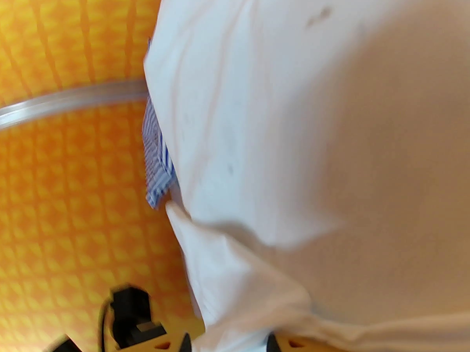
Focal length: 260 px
### If the robot shifts sideways to the camera's right, does it go toward or away from the striped cloth @ x=159, y=169?
away from

### Suppose the picture is rotated 270 degrees counterclockwise. Is the striped cloth @ x=159, y=169 then in the bottom or top half?
top

